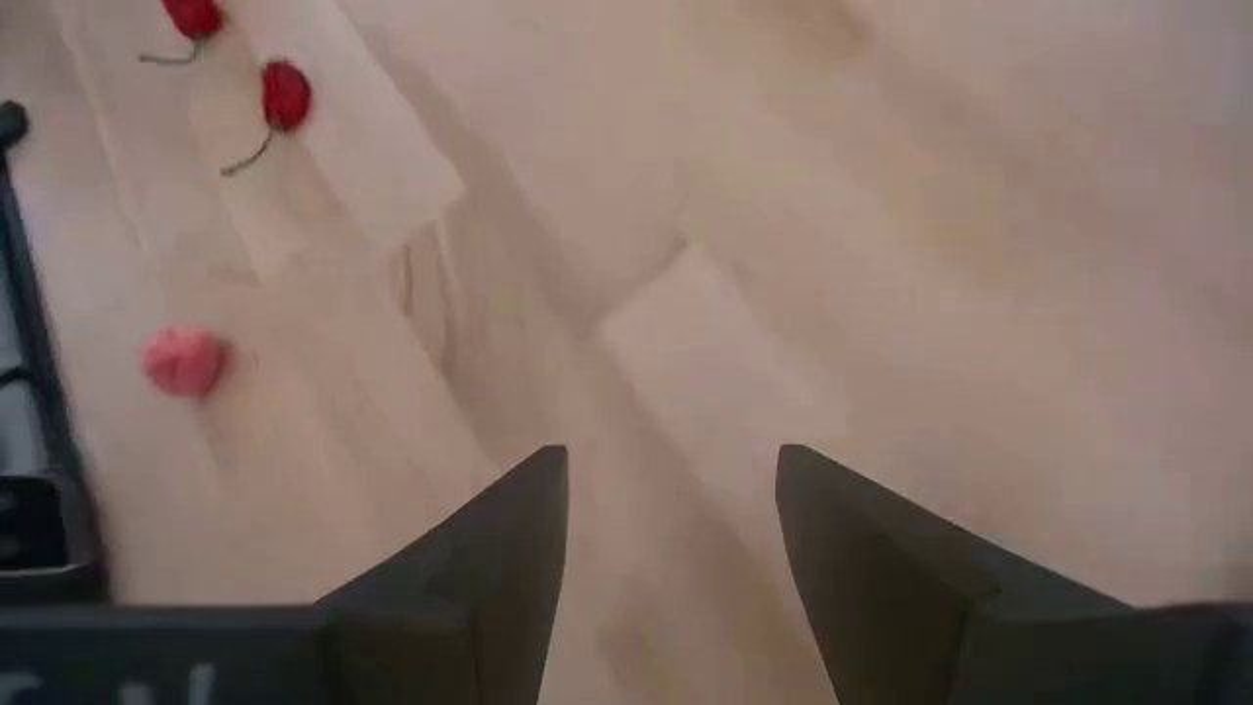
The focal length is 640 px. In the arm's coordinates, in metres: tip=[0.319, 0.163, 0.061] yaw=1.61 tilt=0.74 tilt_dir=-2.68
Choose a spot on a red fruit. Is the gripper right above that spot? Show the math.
Red fruit: at (284, 85)
Going straight down, the gripper lands at: (752, 498)
Offset right in the image ~ -0.189 m
Offset up in the image ~ 0.182 m
Image right, in the arm's axes = (cos(yaw), sin(yaw)) = (cos(1.61), sin(1.61)) = (-0.039, 0.999)
Image up, in the arm's axes = (-sin(yaw), cos(yaw)) = (-0.999, -0.039)
Move = offset right * image right + offset up * image up = -0.189 * (-0.039, 0.999) + 0.182 * (-0.999, -0.039) = (-0.174, -0.196) m
Goal = tip + move = (0.319, 0.163) + (-0.174, -0.196) = (0.145, -0.033) m
Length of the move = sqrt((-0.174)**2 + (-0.196)**2) = 0.262 m
Lined up (within 0.02 m)? 0.262 >= 0.02, so no
